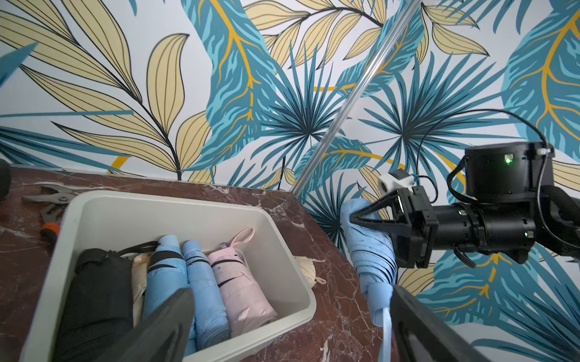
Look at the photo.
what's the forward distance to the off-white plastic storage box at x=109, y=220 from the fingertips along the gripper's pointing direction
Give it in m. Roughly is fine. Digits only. 0.16
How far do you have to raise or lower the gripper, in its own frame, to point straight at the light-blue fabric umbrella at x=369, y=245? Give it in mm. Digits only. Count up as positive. -101
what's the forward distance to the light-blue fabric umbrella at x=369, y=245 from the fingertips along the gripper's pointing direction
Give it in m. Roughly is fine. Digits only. 0.14
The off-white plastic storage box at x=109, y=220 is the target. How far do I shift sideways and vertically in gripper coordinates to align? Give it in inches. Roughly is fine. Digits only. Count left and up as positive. 9, -3
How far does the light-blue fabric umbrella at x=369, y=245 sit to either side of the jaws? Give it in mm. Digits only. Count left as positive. -103
